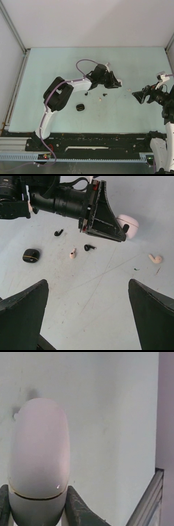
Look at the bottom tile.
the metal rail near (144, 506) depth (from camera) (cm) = 60
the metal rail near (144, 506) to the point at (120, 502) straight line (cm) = 15
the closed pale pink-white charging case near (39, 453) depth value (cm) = 10
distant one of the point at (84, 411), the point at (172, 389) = point at (172, 389)
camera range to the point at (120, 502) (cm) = 46
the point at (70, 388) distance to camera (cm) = 27
